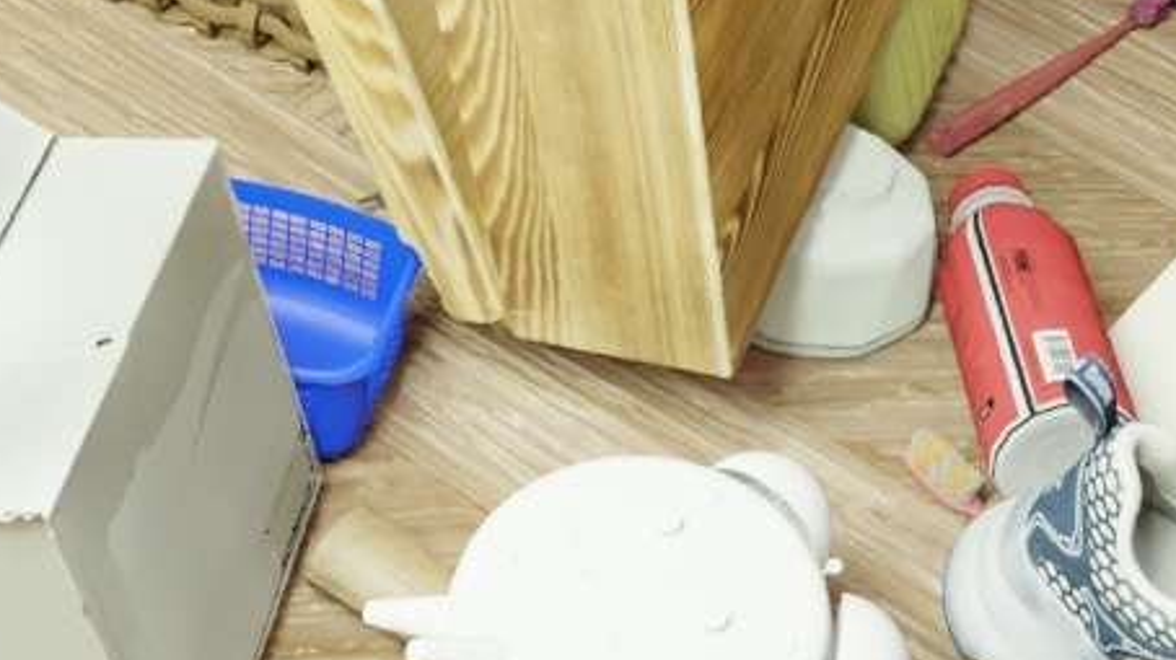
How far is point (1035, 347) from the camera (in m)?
0.944
